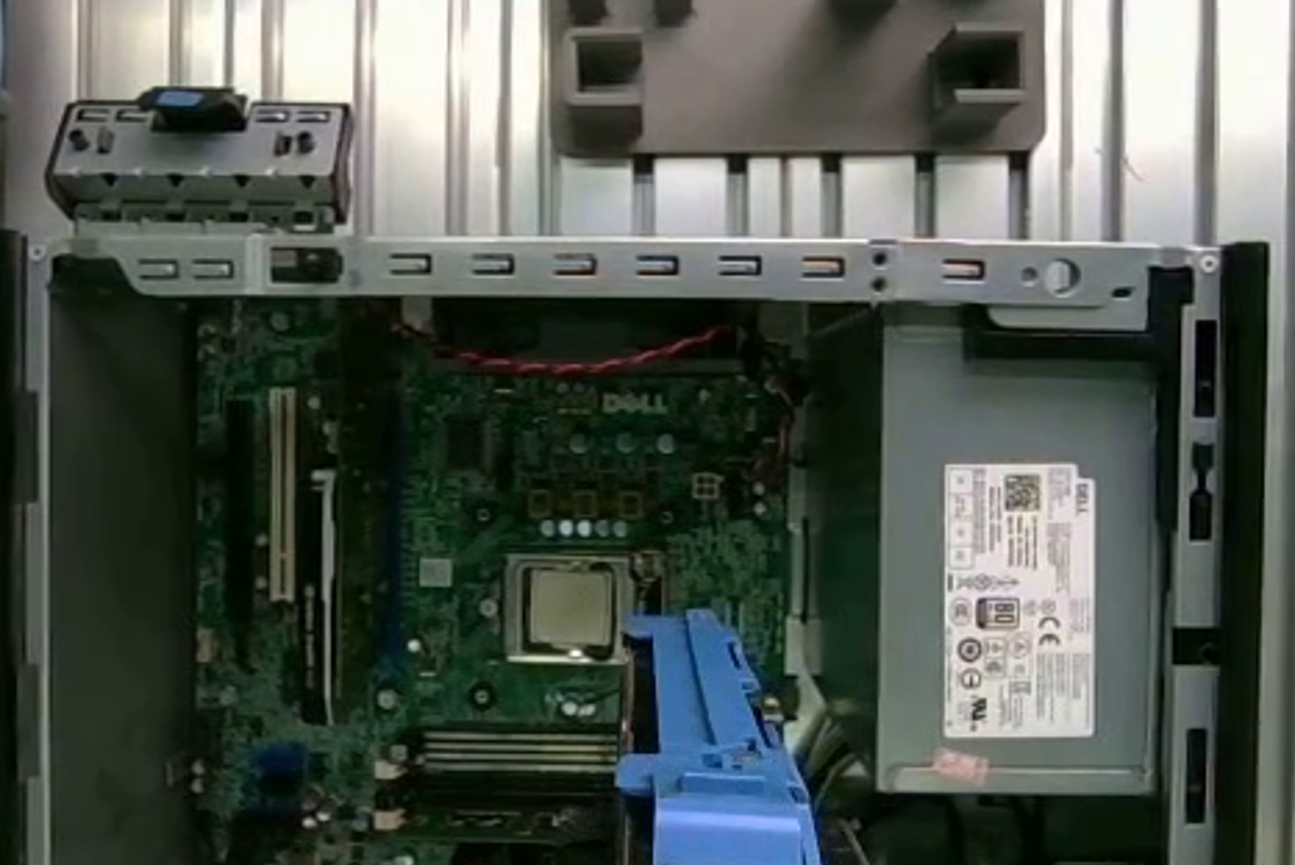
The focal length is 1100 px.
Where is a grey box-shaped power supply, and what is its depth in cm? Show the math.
Pixel: (1021, 549)
Endpoints: (986, 360), (986, 766)
Size in pixels = 766 - 360 = 406 px
Real size ≈ 11.5 cm
Distance = focal length * real size / size in pixels = 1100 * 11.5 / 406 = 31.2 cm
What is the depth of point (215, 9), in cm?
46.3
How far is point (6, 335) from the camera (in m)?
0.30
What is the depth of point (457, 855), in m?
0.44
